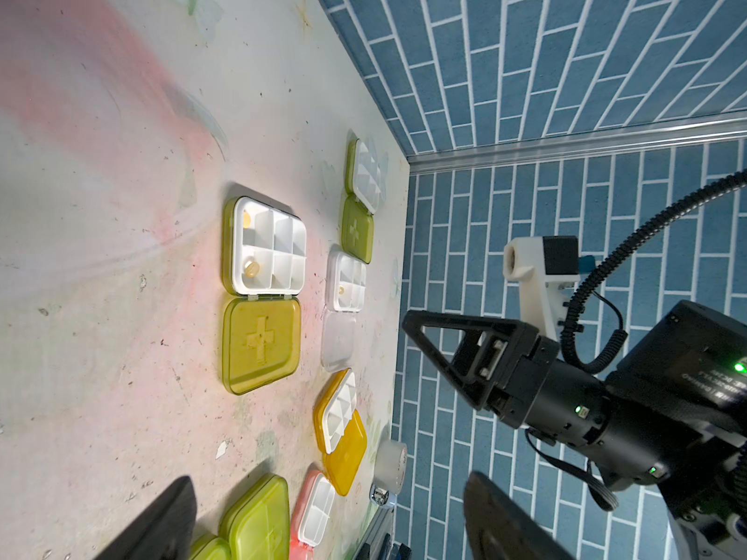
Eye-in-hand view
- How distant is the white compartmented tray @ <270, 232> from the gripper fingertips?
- Distance is 0.20 m.
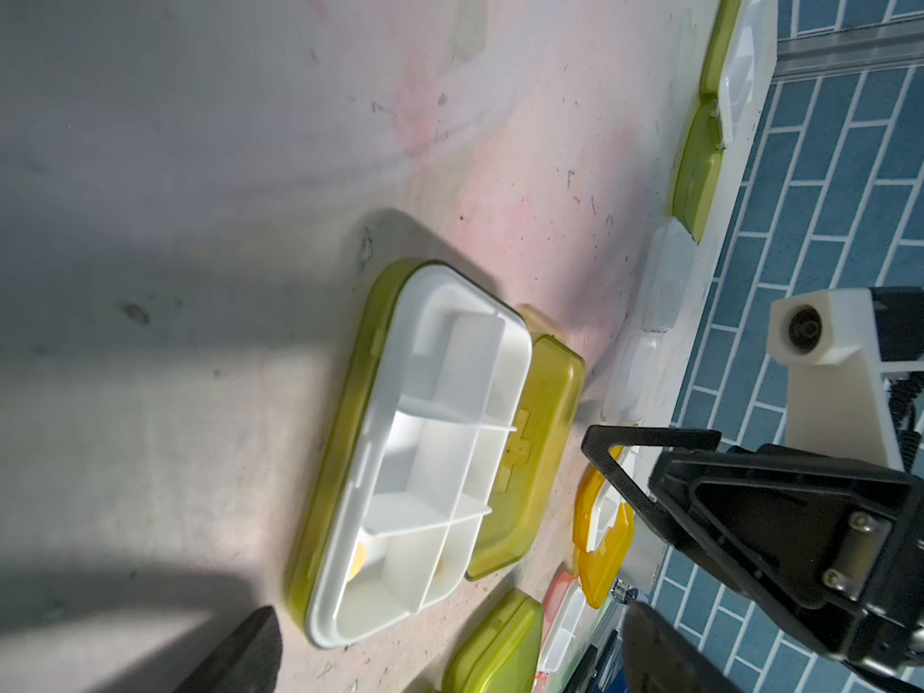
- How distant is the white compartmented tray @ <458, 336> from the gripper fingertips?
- Distance is 0.06 m.
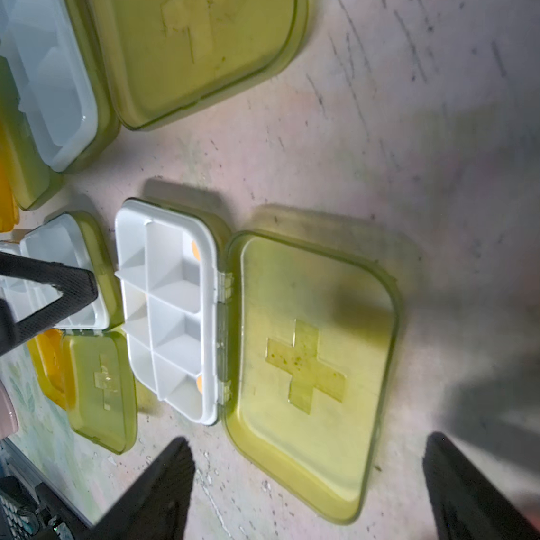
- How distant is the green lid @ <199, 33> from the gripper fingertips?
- Distance is 0.14 m.
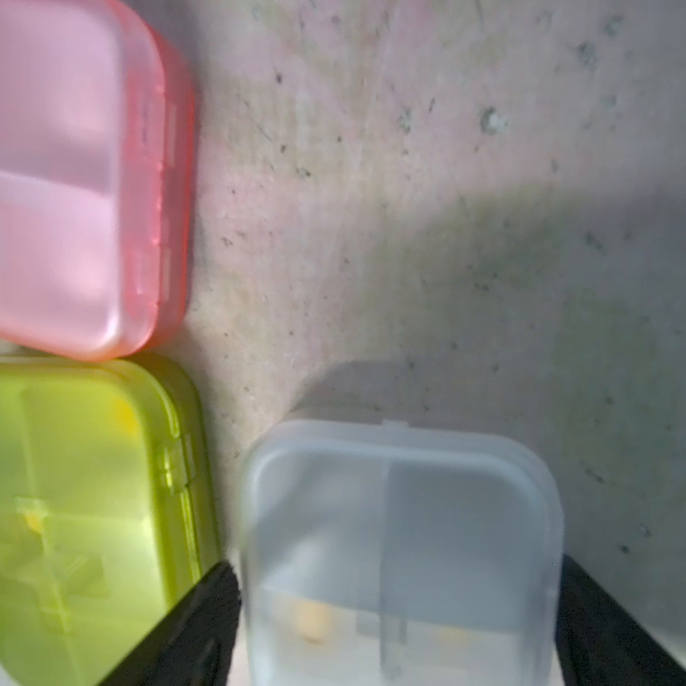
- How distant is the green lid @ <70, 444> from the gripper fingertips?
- Distance is 0.08 m.
